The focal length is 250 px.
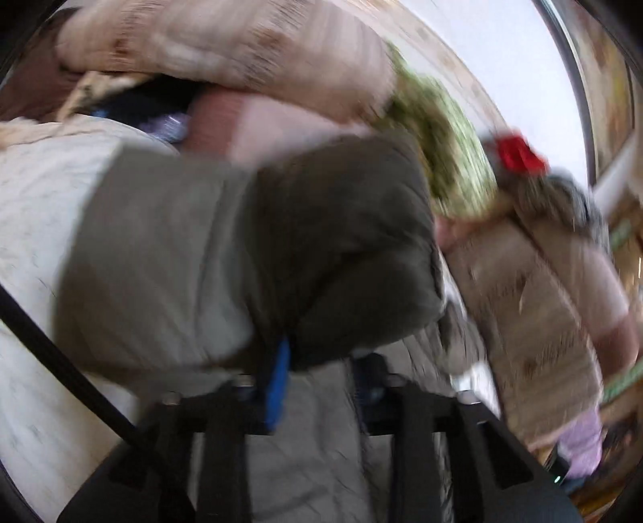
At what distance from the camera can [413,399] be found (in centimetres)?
6.8

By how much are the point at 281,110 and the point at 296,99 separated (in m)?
0.039

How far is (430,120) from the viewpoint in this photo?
18.51 inches

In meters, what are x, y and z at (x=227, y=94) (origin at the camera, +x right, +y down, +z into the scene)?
(-0.182, -0.342, 0.369)

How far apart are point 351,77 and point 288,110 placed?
0.143 meters

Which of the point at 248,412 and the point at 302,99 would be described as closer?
the point at 248,412

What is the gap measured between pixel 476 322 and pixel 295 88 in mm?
795

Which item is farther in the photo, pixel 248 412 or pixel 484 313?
pixel 484 313

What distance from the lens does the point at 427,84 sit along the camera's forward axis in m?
0.434

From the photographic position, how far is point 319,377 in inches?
11.58

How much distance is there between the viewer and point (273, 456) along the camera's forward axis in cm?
19.6

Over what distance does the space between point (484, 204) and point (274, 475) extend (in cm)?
83.2

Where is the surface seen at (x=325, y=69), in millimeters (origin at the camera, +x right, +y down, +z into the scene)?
(9, -364, 342)

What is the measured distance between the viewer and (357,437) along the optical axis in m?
0.258

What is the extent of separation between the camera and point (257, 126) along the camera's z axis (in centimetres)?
41.1

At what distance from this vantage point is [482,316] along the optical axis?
654 mm

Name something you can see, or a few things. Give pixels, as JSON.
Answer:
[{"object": "sleeve", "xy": [249, 258]}]

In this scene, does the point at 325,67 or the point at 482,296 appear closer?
the point at 325,67
